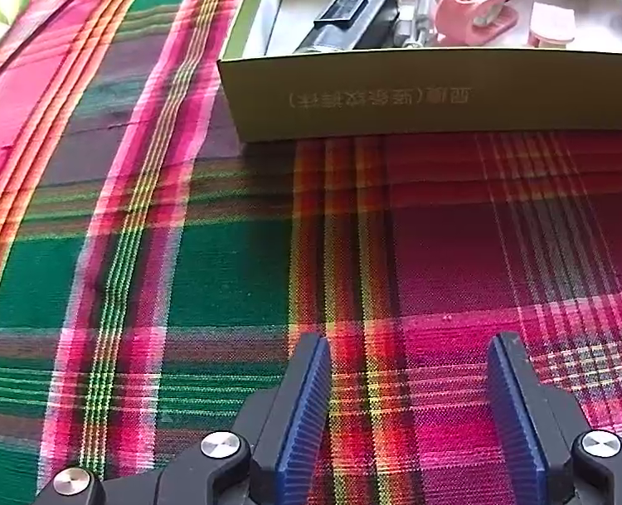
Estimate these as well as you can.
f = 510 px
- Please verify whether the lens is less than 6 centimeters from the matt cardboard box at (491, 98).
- nope
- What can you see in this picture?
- A green-sided box holding pink and dark items sits on a colourful plaid cloth, with two dark gripper fingers in the foreground.
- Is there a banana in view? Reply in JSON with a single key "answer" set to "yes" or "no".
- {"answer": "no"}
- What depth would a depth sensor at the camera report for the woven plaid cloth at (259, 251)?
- about 15.4 centimeters
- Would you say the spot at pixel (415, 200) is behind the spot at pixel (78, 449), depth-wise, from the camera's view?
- yep
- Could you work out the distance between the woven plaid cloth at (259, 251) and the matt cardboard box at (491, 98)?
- about 8.9 centimeters
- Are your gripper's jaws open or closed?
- Open
